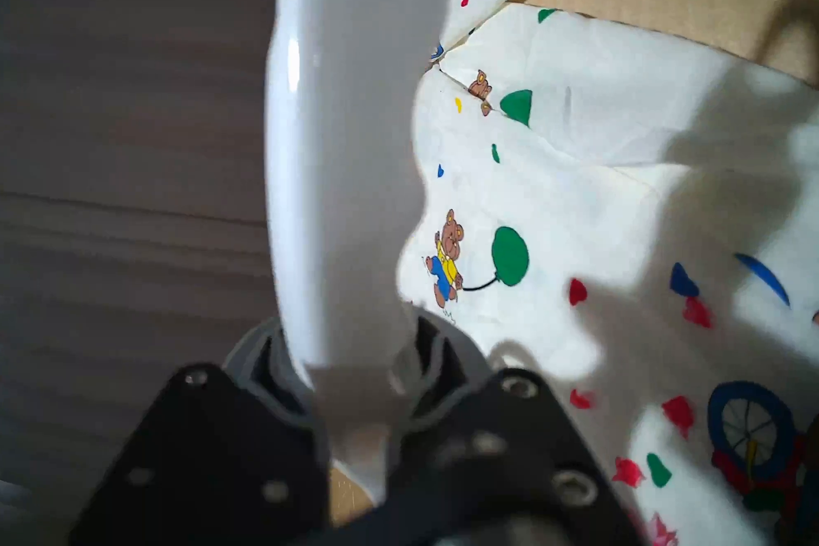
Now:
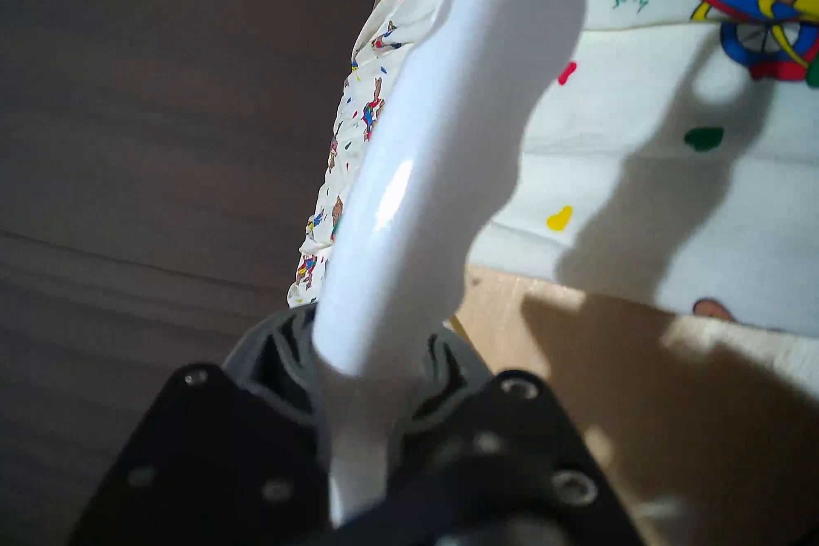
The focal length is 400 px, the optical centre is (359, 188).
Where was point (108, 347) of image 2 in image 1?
[159, 302]
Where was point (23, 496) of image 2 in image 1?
[84, 471]
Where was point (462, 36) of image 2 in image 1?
moved
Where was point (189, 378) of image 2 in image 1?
on the gripper
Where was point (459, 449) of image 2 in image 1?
on the gripper
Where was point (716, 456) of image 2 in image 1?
on the gripper
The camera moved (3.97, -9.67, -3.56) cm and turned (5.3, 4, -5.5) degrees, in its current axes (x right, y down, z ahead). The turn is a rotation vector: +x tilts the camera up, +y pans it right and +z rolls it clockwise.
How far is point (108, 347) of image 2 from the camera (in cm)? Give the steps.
Same point in image 1: (159, 302)
Lens distortion: too large to triangulate
Depth ≈ 112.5 cm
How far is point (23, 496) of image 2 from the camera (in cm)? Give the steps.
Same point in image 1: (84, 471)
Lens distortion: too large to triangulate
Depth ≈ 119.6 cm
